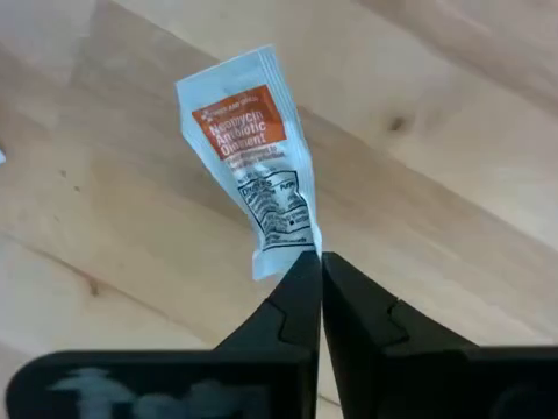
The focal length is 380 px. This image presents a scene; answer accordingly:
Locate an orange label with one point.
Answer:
(238, 119)

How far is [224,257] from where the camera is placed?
0.441 feet

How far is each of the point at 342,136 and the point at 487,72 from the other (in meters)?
0.046

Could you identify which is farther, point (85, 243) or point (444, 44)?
point (85, 243)

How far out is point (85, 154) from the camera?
0.127 m

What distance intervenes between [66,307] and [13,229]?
35 mm

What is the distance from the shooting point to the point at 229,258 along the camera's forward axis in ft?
0.441

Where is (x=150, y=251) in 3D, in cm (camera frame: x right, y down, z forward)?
(-4.6, 1.5, 13.6)

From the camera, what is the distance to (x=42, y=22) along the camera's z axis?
0.114 metres

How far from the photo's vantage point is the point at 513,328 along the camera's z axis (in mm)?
134

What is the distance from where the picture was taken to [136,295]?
143 mm

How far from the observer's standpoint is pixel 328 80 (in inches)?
4.42

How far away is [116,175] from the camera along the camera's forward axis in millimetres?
128

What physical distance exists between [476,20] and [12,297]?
0.609 ft

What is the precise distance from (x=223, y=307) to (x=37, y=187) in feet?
0.252

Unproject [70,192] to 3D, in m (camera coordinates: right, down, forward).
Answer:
(-0.071, -0.006, 0.131)

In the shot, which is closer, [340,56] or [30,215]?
[340,56]

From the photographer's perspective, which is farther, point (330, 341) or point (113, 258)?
point (113, 258)
